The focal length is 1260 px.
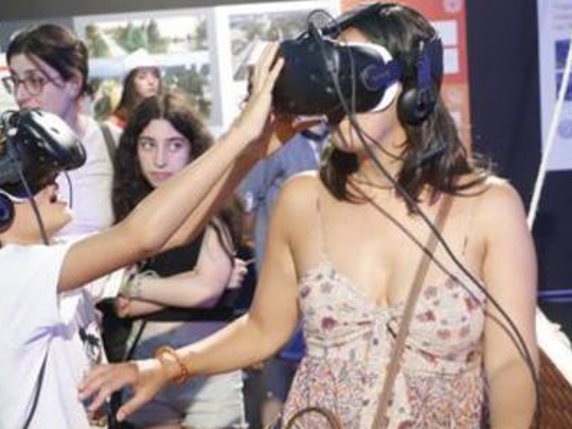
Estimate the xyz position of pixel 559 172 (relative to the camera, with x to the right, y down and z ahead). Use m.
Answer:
(1.51, -0.23, 7.01)

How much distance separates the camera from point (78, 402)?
1.84m

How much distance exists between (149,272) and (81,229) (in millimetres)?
193

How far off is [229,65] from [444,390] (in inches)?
207

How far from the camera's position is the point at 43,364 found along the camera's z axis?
1.81 m

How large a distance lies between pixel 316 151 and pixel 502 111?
2.40 m

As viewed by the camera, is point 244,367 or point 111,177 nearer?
point 244,367

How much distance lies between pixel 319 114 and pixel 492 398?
0.49m

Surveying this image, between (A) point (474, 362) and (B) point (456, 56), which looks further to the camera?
(B) point (456, 56)

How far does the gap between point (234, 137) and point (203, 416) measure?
1560 mm

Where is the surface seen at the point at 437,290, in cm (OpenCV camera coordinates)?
(21, 11, 178)

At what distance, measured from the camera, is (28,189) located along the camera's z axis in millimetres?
1870

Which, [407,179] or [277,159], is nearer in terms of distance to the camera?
[407,179]

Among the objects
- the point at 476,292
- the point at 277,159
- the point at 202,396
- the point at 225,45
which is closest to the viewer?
the point at 476,292

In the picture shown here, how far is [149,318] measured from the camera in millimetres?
2975

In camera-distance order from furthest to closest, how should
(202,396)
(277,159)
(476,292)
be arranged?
(277,159) > (202,396) > (476,292)

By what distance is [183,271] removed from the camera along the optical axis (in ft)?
9.80

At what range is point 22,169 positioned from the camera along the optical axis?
186cm

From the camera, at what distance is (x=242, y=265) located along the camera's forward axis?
9.45 feet

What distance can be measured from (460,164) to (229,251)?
110 cm

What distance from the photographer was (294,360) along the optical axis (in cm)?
478

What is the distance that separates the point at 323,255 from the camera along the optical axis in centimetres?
187

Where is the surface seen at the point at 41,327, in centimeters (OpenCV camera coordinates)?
(-34, 16, 177)
